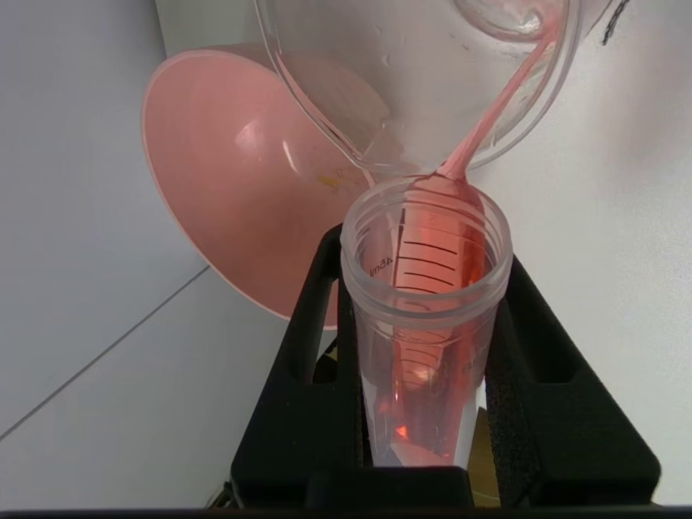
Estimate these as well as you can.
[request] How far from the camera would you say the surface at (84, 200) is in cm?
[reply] around 31 cm
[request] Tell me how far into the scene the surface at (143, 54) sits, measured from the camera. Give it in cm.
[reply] around 30 cm
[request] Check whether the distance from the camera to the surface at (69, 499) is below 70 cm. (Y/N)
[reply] Y
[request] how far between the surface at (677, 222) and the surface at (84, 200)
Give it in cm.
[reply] around 33 cm
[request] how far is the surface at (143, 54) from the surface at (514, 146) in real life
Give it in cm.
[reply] around 23 cm
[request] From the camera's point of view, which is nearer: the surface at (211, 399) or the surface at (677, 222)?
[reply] the surface at (677, 222)
